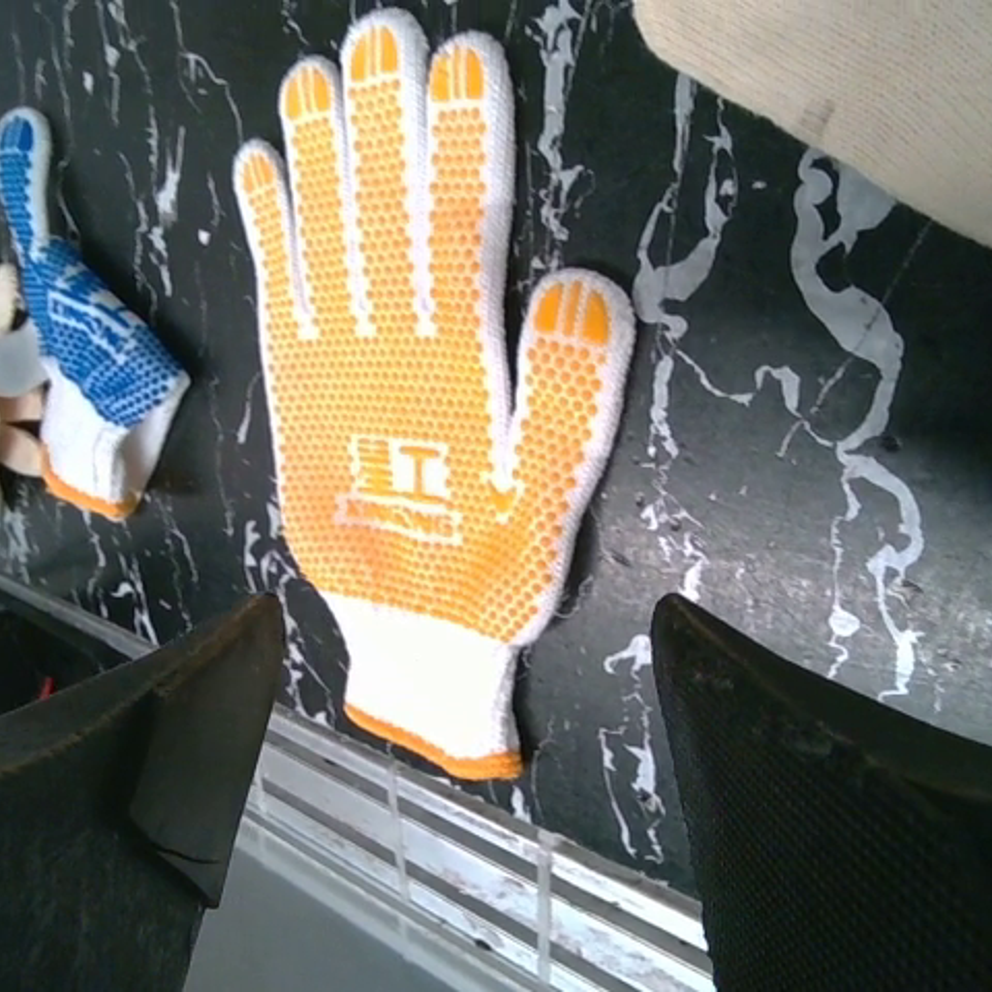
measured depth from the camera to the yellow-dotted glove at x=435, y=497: 256 mm
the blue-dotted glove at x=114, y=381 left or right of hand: Left
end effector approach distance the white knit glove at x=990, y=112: 69 mm
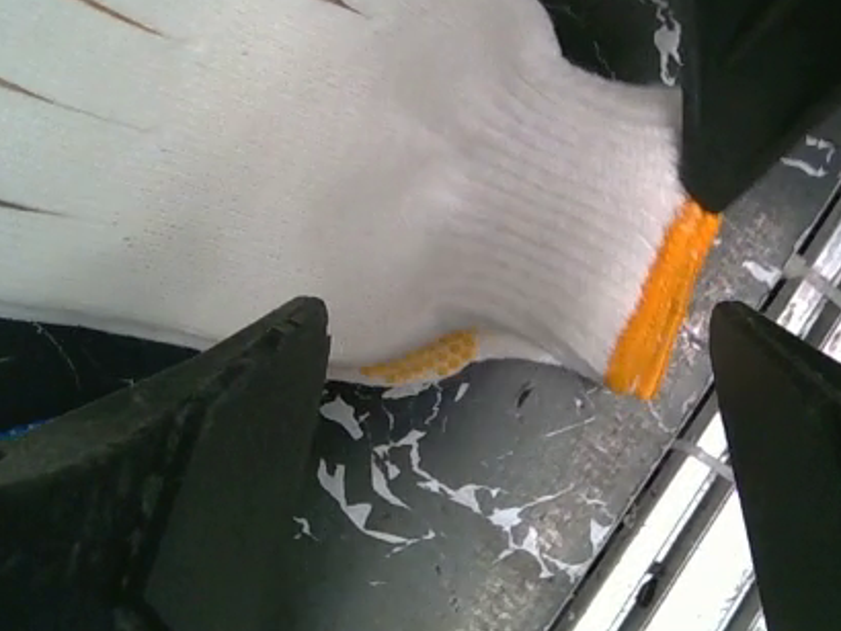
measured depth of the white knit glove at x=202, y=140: 230 mm
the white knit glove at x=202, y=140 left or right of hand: Left
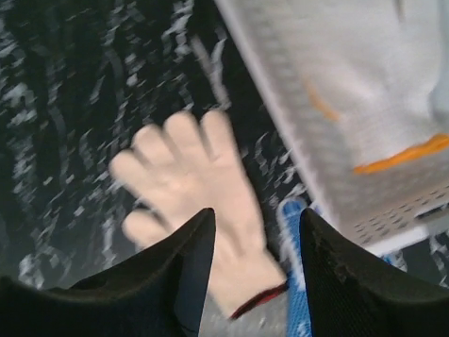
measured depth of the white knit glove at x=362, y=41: 349 mm
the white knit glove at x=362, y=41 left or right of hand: Right
